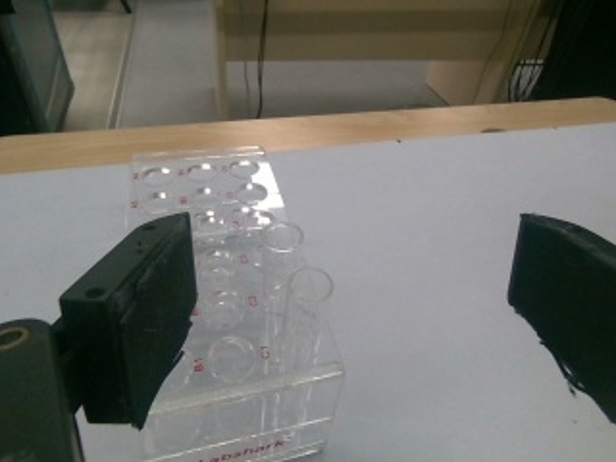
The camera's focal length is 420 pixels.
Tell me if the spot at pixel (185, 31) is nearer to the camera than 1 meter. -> Nope
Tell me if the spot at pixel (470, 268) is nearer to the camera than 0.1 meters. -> Nope
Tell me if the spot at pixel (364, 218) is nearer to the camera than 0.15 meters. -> Nope
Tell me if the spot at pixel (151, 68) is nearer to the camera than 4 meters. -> Yep
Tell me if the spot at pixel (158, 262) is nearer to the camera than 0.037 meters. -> Nope
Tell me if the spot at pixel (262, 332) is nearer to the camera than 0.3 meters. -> Yep
